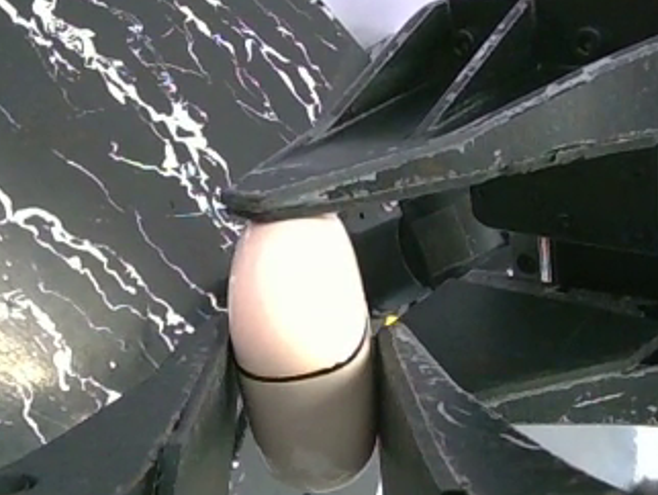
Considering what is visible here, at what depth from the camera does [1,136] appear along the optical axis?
431 millimetres

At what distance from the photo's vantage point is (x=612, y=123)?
0.455 ft

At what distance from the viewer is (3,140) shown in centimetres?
43.1

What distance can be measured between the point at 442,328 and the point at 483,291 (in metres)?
0.02

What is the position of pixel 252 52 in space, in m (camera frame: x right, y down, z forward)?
(-0.061, -0.155, 0.630)

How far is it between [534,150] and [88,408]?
33.6 centimetres

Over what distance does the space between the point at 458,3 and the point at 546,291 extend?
0.07 m

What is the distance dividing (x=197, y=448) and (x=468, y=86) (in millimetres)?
100

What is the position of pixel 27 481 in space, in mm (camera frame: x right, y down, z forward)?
(-28, 22, 73)

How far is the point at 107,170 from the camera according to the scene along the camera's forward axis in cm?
47.8

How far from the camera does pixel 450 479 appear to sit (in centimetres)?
7.7

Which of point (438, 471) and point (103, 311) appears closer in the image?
point (438, 471)

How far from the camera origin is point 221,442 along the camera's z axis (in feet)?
0.35

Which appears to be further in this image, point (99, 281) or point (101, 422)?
point (99, 281)

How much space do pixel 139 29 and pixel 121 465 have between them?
1.659 feet

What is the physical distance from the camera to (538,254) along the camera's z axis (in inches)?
7.77

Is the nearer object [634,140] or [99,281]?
[634,140]

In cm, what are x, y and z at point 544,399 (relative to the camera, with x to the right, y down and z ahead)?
(4.3, 3.0, 16.1)

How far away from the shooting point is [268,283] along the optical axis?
4.95 inches

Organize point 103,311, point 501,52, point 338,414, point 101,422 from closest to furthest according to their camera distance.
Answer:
point 101,422, point 338,414, point 501,52, point 103,311

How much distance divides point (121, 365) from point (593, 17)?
34.1 centimetres

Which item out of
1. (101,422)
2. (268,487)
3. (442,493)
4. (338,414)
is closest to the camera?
(442,493)

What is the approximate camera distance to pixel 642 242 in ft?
0.57
